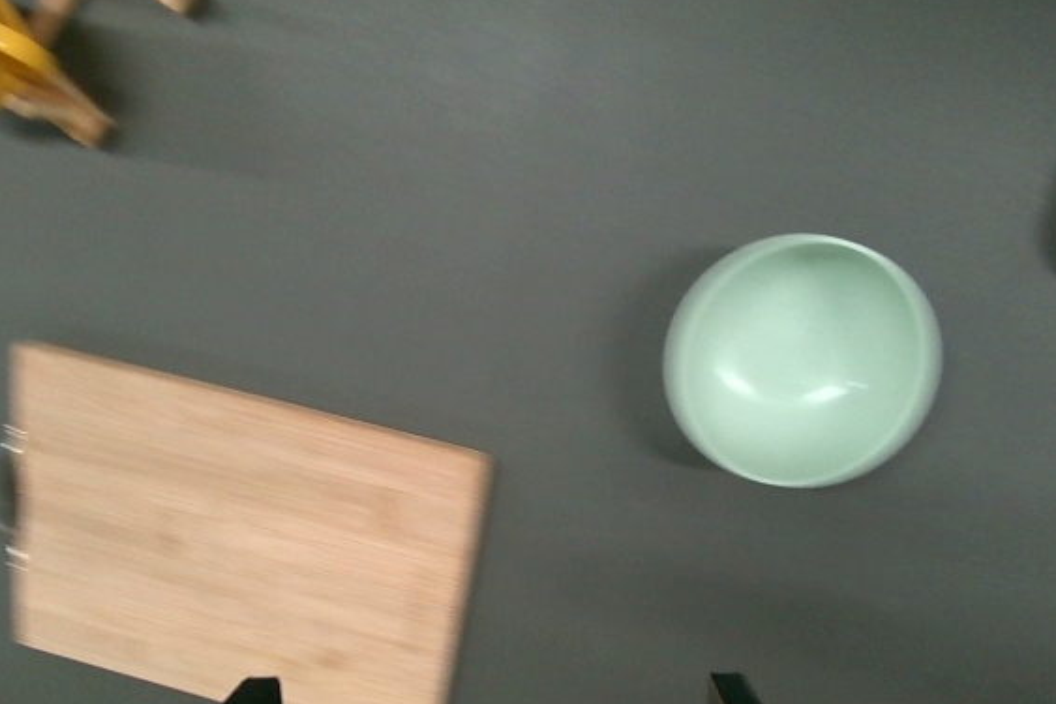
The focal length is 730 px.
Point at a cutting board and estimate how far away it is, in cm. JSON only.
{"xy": [239, 526], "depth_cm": 50.3}
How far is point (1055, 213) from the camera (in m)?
0.399
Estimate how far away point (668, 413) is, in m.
0.457
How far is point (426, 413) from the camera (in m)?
0.477
